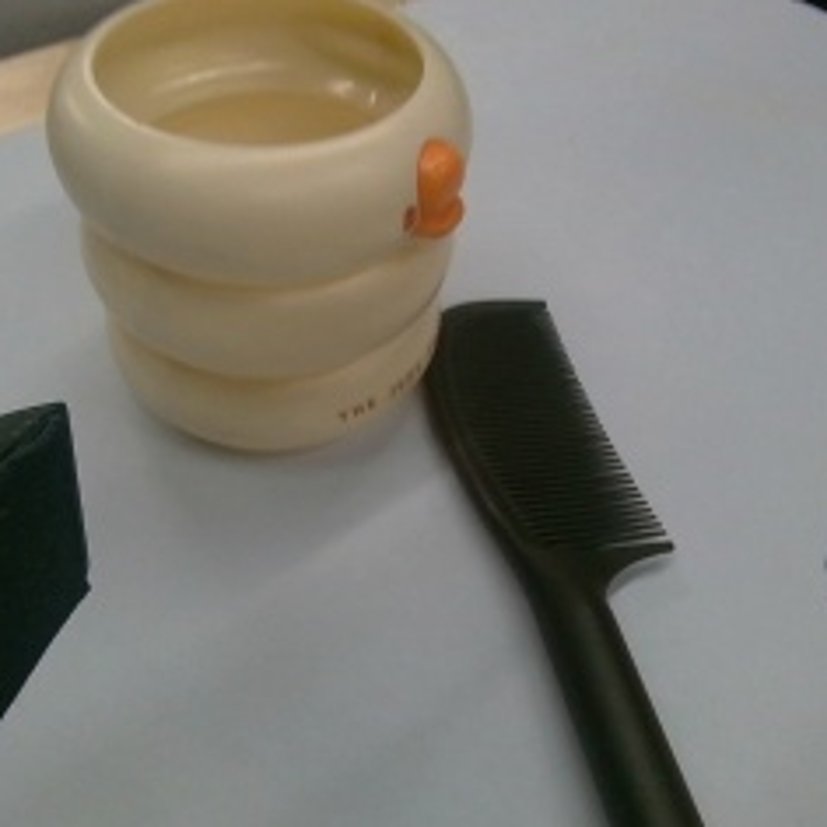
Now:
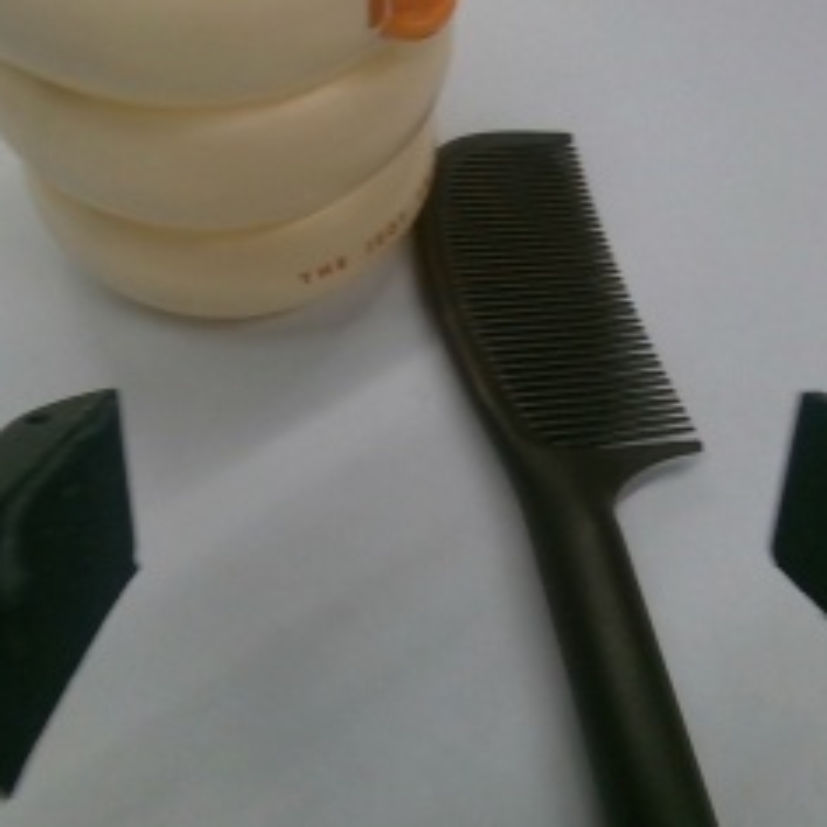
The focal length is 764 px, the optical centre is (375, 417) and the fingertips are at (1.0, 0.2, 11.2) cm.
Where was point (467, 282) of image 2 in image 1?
[470, 413]
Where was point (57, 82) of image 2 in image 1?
[155, 263]
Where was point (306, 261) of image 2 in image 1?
[343, 401]
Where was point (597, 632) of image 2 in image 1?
[602, 698]
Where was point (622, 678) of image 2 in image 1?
[626, 735]
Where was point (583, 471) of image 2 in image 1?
[578, 567]
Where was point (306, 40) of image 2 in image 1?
[357, 240]
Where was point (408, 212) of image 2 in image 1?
[421, 364]
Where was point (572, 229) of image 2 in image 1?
[552, 375]
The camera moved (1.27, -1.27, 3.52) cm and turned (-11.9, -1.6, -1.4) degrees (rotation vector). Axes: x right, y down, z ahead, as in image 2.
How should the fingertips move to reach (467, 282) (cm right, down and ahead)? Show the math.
Match in image 1: (470, 413)
Lens distortion: small
Corrected for the turn = (470, 413) rotated by (11.9, 1.6, 1.4) degrees = (496, 254)
Disparity in x = 496 - 467 = 29 px
Pixels from centre = 496 - 375 = 121 px
Depth = (focal length * move right - pixels from centre * move ahead) / disparity = (764 * 1.27 - 121 * 3.52) / 29 = (970.28 - 425.92) / 29 = 544.36 / 29 = 18.8 cm
Right of the camera = (x - centre x) * depth / focal length = (467 - 375) * 18.8 / 764 = 2.3 cm
Down from the camera = (y - centre y) * depth / focal length = (282 - 417) * 18.8 / 764 = -3.3 cm
Offset = (right, down, depth) - fingertips = (2.3, -3.3, 18.8) - (1.0, 0.2, 11.2) = (1.3, -3.5, 7.6) cm
Between the fingers? no
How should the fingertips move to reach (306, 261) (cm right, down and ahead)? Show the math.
Match in image 1: (343, 401)
Lens distortion: small
Corrected for the turn = (343, 401) rotated by (11.9, 1.6, 1.4) degrees = (366, 239)
Disparity in x = 366 - 306 = 60 px
Pixels from centre = 366 - 375 = -9 px
Depth = (focal length * move right - pixels from centre * move ahead) / disparity = (764 * 1.27 - (-9) * 3.52) / 60 = (970.28 - (-31.68)) / 60 = 1001.96 / 60 = 16.7 cm
Right of the camera = (x - centre x) * depth / focal length = (306 - 375) * 16.7 / 764 = -1.5 cm
Down from the camera = (y - centre y) * depth / focal length = (261 - 417) * 16.7 / 764 = -3.4 cm
Offset = (right, down, depth) - fingertips = (-1.5, -3.4, 16.7) - (1.0, 0.2, 11.2) = (-2.5, -3.6, 5.5) cm
Between the fingers? no
